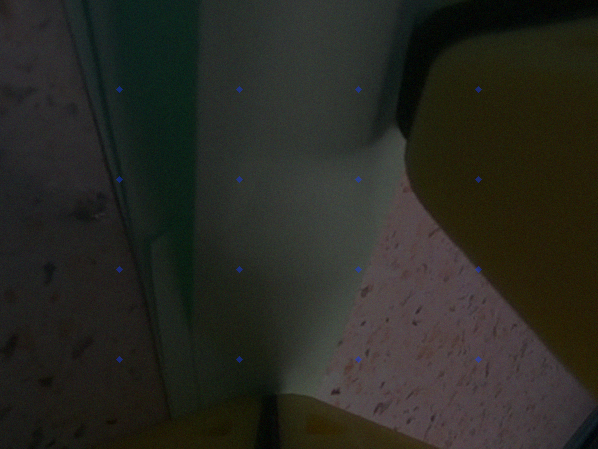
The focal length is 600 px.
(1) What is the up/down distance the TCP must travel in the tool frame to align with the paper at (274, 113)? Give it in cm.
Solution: Up by 5.2 centimeters
